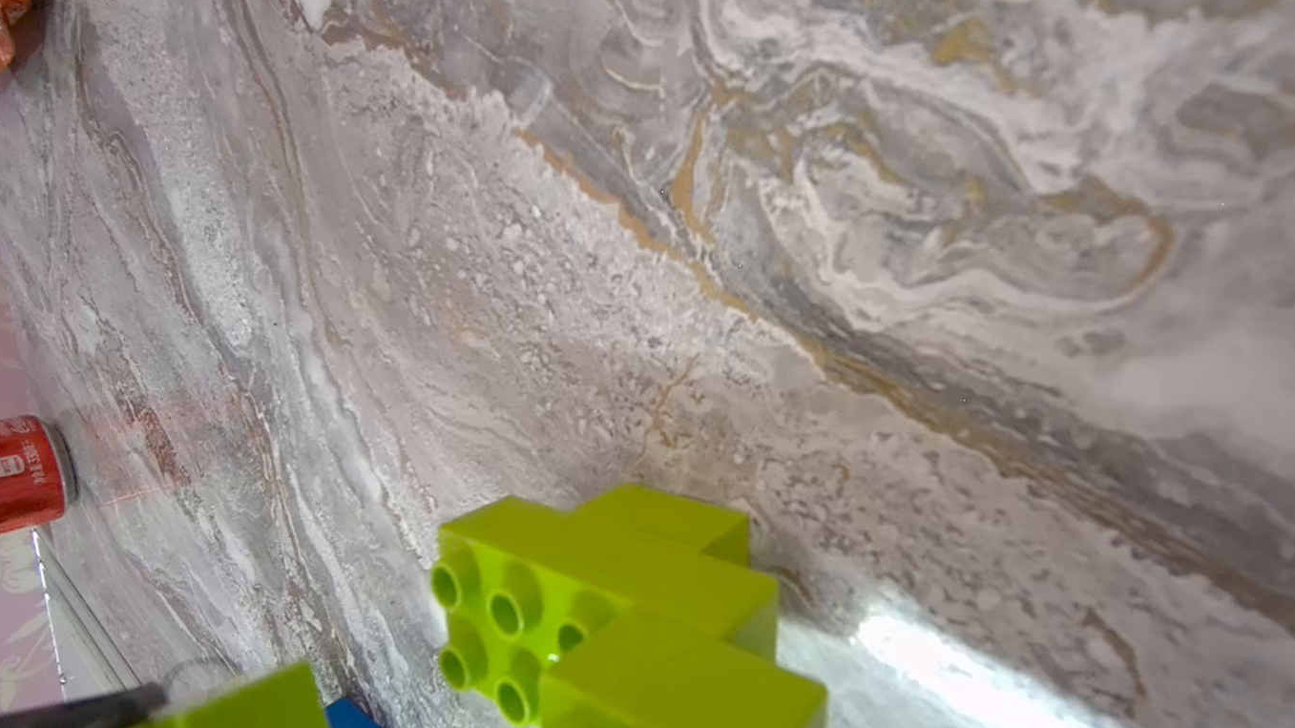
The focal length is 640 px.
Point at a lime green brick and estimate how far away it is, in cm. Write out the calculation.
Location: (657, 680)
Endpoints: (541, 707), (823, 718)
Size in pixels = √((823 - 541)² + (718 - 707)²) = 282 px
True size ≈ 3.6 cm
Depth = focal length · true size / size in pixels = 640 · 3.6 / 282 = 8.2 cm
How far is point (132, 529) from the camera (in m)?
0.369
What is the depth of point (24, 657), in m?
0.564
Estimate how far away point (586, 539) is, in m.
0.119
